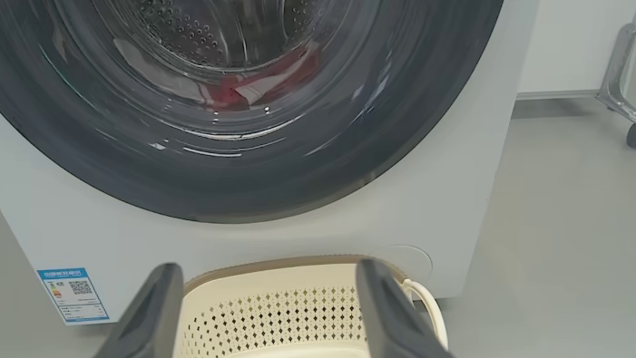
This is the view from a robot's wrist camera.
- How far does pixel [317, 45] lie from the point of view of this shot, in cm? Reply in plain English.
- The distance between the lens and pixel [317, 45] is 44.0 cm.
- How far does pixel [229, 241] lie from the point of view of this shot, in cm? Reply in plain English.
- The distance between the lens and pixel [229, 241] is 51.1 cm.
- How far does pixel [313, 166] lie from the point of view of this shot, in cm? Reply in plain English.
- The distance between the lens and pixel [313, 166] is 42.3 cm.
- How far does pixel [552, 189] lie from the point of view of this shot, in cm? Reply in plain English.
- The distance between the lens and pixel [552, 189] is 88.5 cm.
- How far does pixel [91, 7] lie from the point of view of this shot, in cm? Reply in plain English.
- The distance between the lens and pixel [91, 7] is 38.5 cm.
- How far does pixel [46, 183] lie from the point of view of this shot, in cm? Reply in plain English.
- The distance between the lens and pixel [46, 183] is 44.2 cm.
